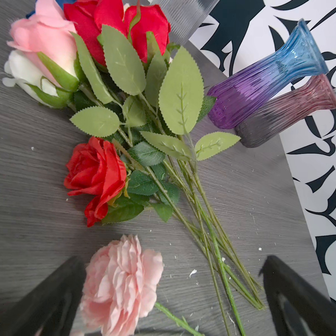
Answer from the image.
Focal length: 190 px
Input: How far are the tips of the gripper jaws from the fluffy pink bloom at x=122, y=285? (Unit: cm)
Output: Close to 7.9 cm.
